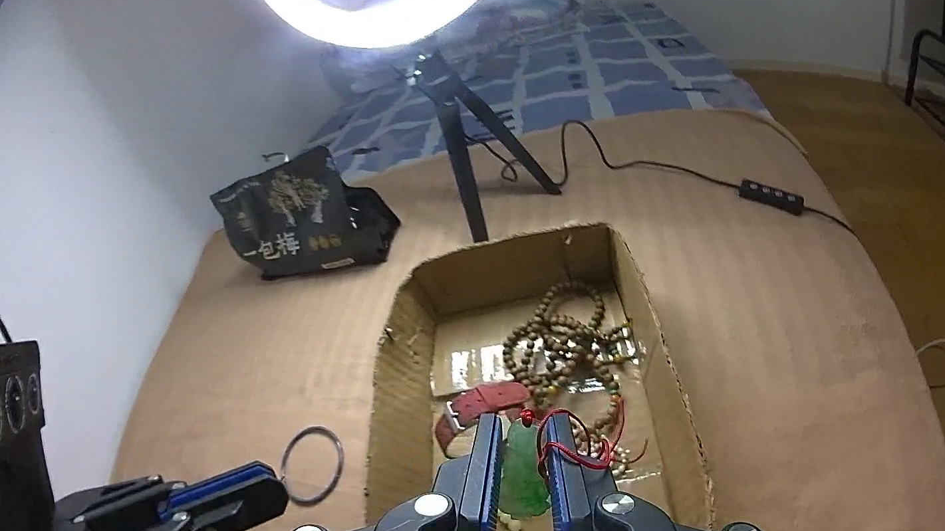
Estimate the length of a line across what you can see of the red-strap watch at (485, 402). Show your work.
True span ≈ 5.9 cm
Edge pixels: (435, 436), (516, 382)
Span in pixels = √((516 - 435)² + (436 - 382)²) = 97 px
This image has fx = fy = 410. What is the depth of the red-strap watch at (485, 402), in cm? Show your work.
Depth = focal length · true span / span in pixels = 410 · 5.9 / 97 = 24.9 cm
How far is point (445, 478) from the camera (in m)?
0.09
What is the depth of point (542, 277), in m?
0.32
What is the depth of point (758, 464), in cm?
21.4
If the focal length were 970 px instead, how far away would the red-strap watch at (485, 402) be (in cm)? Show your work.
Depth = focal length · true span / span in pixels = 970 · 5.9 / 97 = 59.0 cm
